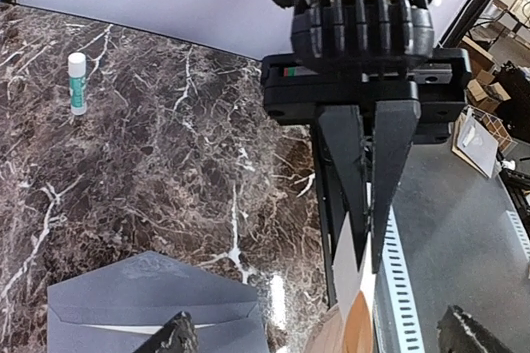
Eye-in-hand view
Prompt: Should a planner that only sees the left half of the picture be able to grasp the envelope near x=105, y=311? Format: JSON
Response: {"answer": "yes"}

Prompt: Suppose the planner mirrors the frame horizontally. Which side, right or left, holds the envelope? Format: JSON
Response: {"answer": "right"}

